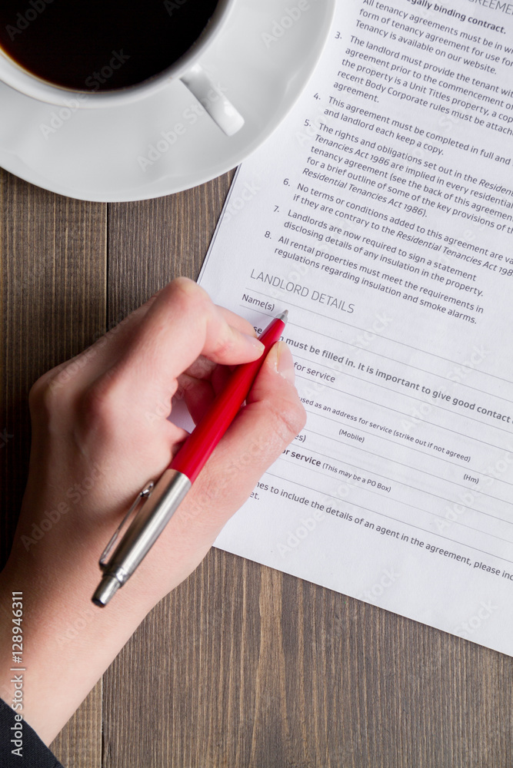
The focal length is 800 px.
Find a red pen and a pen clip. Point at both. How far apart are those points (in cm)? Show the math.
Red pen: at (178, 475), depth ≈ 29.0 cm
Pen clip: at (132, 509), depth ≈ 30.3 cm
Gap in the image plane ≈ 2.3 cm
Depth gap = 30.3 - 29.0 = 1.3 cm
Straight-line distance = √(gap in the image plane² + depth gap²) = √(2.3² + 1.3²) = 2.6 cm
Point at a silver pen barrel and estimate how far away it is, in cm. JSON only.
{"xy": [141, 534], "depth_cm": 27.6}
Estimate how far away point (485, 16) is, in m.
0.344
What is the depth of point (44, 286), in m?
0.360
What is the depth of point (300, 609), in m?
0.361
